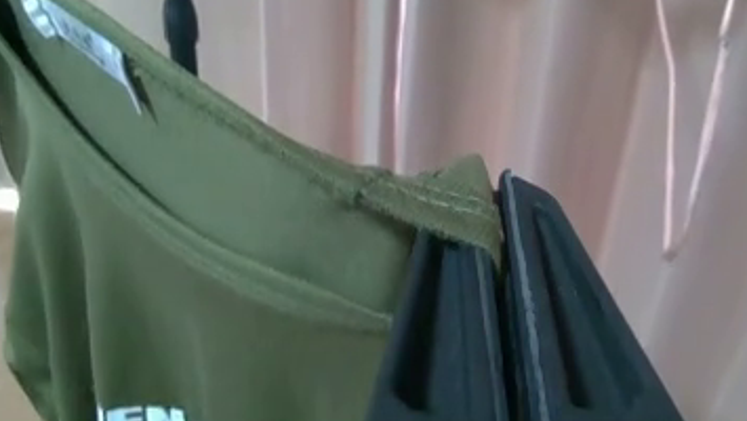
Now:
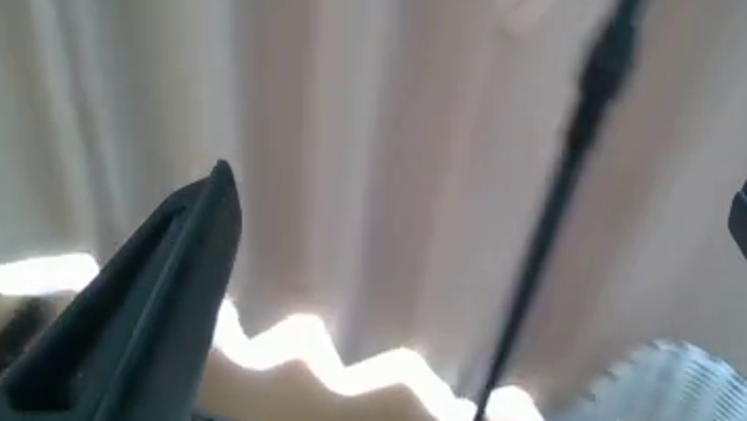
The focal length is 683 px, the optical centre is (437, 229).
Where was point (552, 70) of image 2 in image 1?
out of view
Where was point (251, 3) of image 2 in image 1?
[553, 193]
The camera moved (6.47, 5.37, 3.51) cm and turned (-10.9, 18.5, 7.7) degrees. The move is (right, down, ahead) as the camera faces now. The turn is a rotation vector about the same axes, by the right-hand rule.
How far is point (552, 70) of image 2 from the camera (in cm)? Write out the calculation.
In image 1: out of view, so can't triangulate
Estimated depth: about 74.9 cm
